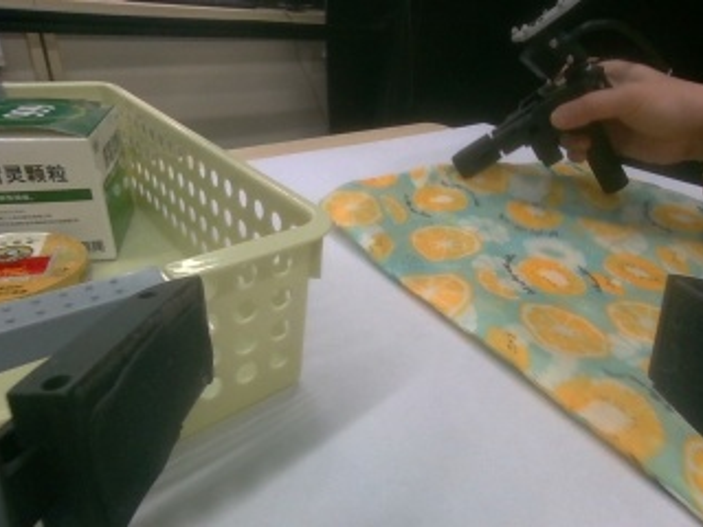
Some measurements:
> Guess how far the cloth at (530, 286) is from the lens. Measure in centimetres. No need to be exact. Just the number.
30
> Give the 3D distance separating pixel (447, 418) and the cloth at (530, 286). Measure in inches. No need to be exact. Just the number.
5
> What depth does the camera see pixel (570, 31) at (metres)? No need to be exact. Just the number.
0.35
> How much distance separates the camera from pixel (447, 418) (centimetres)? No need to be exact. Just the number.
21
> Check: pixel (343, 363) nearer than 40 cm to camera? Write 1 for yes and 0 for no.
1
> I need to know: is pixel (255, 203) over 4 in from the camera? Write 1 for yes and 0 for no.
1
